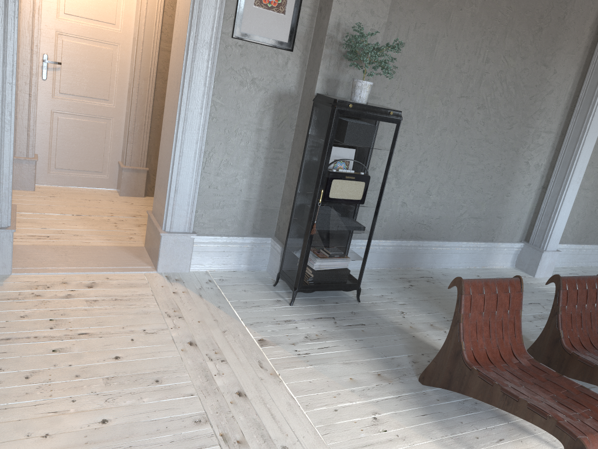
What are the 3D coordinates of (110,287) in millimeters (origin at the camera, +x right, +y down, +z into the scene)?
(-1384, 412, 3397)

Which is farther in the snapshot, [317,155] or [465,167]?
[465,167]

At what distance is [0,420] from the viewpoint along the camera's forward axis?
2.14 meters

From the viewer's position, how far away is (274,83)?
3.71 metres

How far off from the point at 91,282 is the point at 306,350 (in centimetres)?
150

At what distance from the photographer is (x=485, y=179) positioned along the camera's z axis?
507cm

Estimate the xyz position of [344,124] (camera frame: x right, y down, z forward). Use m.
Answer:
(0.15, -0.65, 3.38)

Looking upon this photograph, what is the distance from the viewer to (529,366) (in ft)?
9.48

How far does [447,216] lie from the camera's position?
5.00 metres

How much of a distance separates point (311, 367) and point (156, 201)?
179cm

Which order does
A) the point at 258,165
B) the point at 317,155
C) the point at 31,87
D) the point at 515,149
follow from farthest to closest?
1. the point at 515,149
2. the point at 31,87
3. the point at 258,165
4. the point at 317,155

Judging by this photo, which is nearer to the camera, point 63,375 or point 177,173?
point 63,375

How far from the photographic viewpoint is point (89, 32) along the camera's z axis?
477cm

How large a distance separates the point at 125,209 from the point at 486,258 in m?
3.68

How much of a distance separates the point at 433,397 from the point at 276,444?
3.43 ft

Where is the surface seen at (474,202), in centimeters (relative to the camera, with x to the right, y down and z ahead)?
(151, -22, 511)

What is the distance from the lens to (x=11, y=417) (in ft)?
7.12

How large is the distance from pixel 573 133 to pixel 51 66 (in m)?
5.06

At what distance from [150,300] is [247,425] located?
128cm

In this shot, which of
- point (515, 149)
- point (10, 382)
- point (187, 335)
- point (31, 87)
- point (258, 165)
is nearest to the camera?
point (10, 382)

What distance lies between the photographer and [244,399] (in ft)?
8.53

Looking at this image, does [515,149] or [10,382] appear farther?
[515,149]

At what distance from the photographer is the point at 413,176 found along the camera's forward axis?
4.62 m
